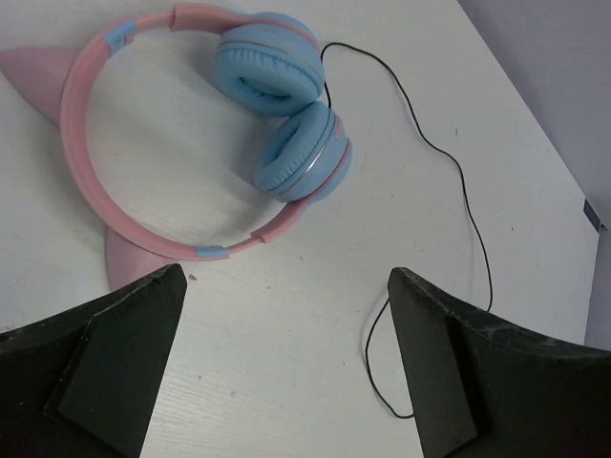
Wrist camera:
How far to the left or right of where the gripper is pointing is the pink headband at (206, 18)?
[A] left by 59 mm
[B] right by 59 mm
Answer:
A
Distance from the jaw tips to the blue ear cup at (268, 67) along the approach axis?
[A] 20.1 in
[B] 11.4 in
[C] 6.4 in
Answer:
C
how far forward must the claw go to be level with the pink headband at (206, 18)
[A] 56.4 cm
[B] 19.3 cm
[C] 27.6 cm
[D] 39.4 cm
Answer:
B
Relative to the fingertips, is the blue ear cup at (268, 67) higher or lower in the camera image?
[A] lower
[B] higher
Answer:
B
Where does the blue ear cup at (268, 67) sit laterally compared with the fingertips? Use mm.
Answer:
Left by 16 mm.
